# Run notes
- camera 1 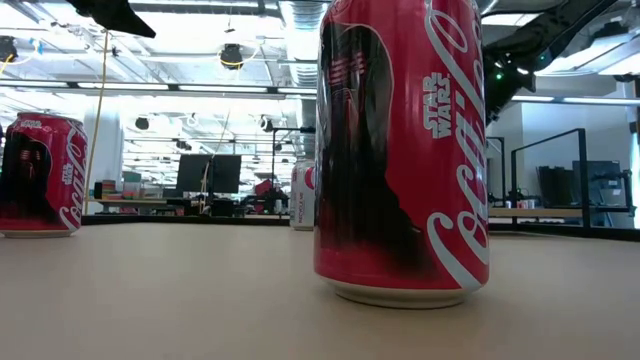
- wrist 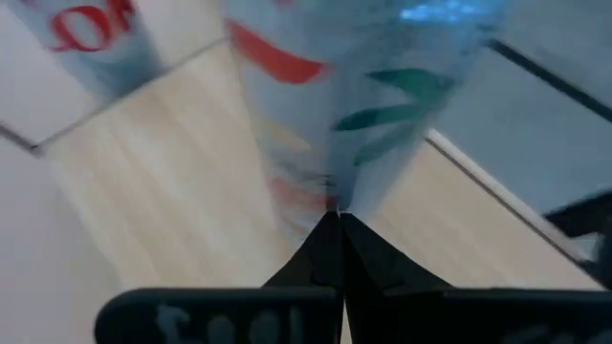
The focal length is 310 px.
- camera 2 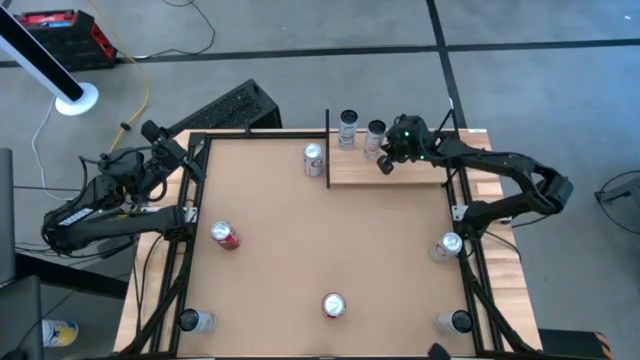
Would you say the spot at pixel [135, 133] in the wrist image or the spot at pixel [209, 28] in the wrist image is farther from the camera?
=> the spot at pixel [209, 28] in the wrist image
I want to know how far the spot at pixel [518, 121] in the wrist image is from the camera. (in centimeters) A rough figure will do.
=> 107 centimeters
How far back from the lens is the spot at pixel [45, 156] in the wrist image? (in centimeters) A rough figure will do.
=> 19 centimeters
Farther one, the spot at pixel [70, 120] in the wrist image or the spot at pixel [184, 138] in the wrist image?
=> the spot at pixel [70, 120] in the wrist image
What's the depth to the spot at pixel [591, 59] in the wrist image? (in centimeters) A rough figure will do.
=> 117 centimeters
